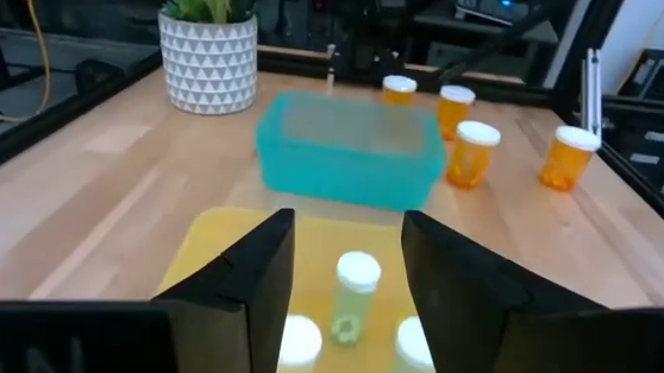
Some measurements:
The end effector points straight at the small bottle at (357, 270) after shifting 0.6 inches right and 3.4 inches down.
For the fingertips to be even with the small bottle at (357, 270), the arm must advance 4.0 inches.
